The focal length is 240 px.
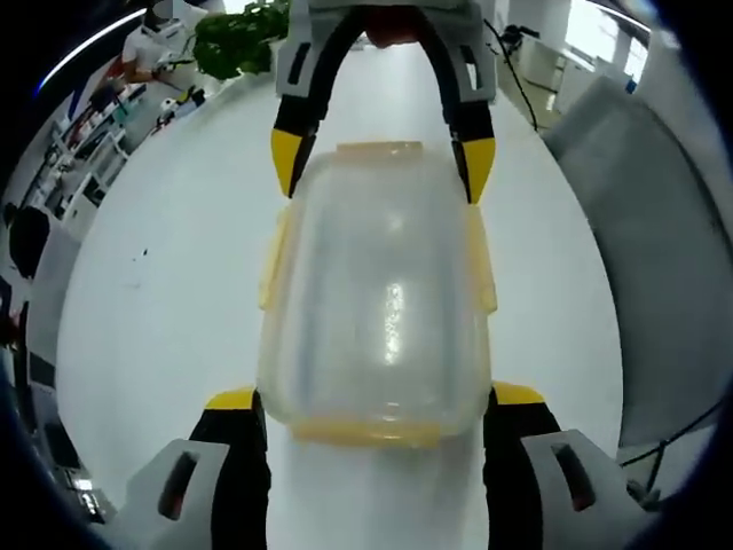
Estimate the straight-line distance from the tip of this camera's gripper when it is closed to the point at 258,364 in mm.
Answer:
89

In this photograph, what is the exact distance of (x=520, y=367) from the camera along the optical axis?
6.04 inches

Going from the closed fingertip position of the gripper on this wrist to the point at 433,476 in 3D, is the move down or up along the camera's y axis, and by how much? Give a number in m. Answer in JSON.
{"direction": "down", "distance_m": 0.094}

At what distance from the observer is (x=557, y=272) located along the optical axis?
7.14 inches

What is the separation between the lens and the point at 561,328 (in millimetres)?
160

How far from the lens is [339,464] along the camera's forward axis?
13.5 cm

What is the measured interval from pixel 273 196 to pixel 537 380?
310 millimetres

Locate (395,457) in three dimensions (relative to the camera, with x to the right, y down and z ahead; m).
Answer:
(0.016, 0.129, 0.136)

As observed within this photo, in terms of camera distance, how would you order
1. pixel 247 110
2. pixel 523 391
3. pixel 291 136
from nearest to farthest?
pixel 523 391 < pixel 291 136 < pixel 247 110

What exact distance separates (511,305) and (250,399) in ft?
0.62

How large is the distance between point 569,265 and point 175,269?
430mm

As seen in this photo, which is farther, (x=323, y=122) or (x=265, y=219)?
(x=323, y=122)

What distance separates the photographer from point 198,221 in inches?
9.54

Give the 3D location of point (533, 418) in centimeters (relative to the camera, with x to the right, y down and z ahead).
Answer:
(5.9, 5.3, 6.3)

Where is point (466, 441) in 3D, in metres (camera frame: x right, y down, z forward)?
(0.067, 0.119, 0.135)

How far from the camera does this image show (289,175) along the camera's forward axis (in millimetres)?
139

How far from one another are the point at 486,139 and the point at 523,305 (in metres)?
0.13

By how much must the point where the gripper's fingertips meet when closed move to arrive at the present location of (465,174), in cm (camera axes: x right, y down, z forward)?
(5.9, -11.2, 0.7)

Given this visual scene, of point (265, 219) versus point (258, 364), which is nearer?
point (258, 364)

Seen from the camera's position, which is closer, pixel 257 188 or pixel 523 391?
pixel 523 391

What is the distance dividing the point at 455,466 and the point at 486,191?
252 mm

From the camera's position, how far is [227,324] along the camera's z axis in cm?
18.6

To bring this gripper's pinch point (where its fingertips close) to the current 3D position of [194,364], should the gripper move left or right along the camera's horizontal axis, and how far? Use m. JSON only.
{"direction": "left", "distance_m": 0.165}

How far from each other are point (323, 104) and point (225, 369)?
0.696 ft

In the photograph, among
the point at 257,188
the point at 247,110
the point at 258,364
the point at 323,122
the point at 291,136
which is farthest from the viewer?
the point at 247,110

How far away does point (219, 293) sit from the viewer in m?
0.20

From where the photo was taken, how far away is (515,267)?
7.36 inches
